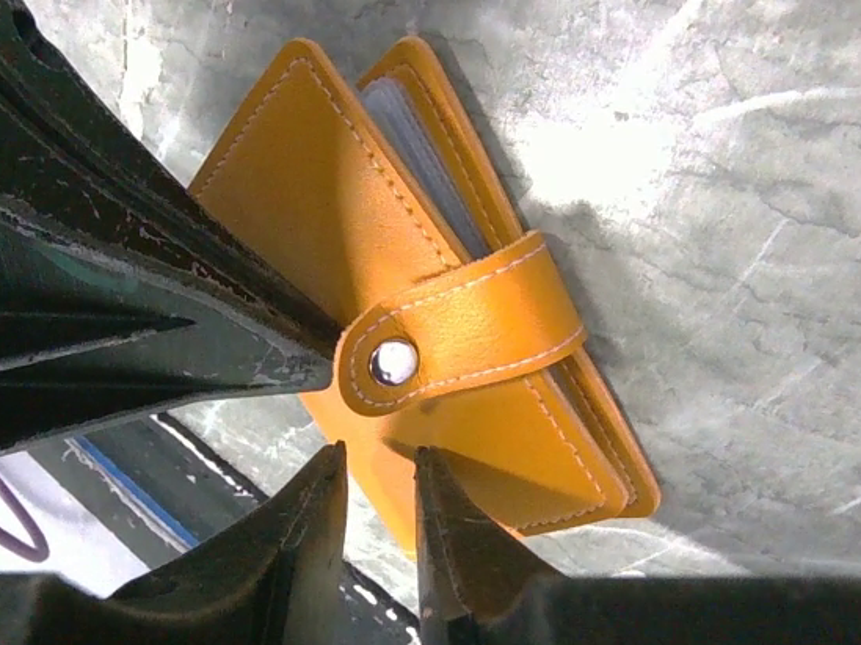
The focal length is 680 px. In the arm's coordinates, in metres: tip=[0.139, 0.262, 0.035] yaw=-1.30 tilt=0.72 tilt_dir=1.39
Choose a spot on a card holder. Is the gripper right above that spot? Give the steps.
Card holder: at (308, 184)
Spot straight below the gripper: (397, 444)
Gap right in the picture ≈ -0.020 m
Gap up in the picture ≈ 0.056 m
Picture right, in the arm's axes = (cos(yaw), sin(yaw)) = (cos(-1.30), sin(-1.30)) = (0.267, -0.964)
Picture up, in the arm's axes = (-sin(yaw), cos(yaw)) = (0.964, 0.267)
Move = gap right * picture right + gap up * picture up = -0.020 * (0.267, -0.964) + 0.056 * (0.964, 0.267) = (0.049, 0.034) m
Target = tip + move = (0.139, 0.262) + (0.049, 0.034) = (0.188, 0.296) m
Distance to move = sqrt(0.049^2 + 0.034^2) = 0.060 m
Lined up (within 0.02 m)? 0.060 >= 0.02, so no
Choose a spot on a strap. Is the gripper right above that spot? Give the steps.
Strap: at (488, 320)
Spot straight below the gripper: (397, 444)
Gap right in the picture ≈ 0.023 m
Gap up in the picture ≈ 0.040 m
Picture right, in the arm's axes = (cos(yaw), sin(yaw)) = (cos(-1.30), sin(-1.30)) = (0.267, -0.964)
Picture up, in the arm's axes = (-sin(yaw), cos(yaw)) = (0.964, 0.267)
Move = gap right * picture right + gap up * picture up = 0.023 * (0.267, -0.964) + 0.040 * (0.964, 0.267) = (0.045, -0.011) m
Target = tip + move = (0.139, 0.262) + (0.045, -0.011) = (0.184, 0.251) m
Distance to move = sqrt(0.045^2 + (-0.011)^2) = 0.046 m
Lined up (within 0.02 m)? 0.046 >= 0.02, so no
